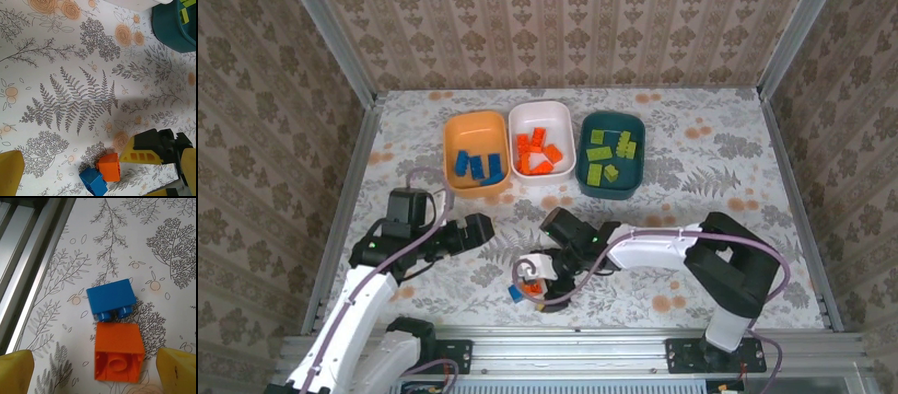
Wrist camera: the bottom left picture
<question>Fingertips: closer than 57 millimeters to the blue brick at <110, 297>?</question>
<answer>yes</answer>
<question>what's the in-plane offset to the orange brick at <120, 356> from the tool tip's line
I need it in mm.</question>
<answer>17 millimeters right, then 10 millimeters down</answer>
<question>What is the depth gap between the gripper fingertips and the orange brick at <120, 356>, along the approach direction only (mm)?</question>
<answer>9 millimeters</answer>
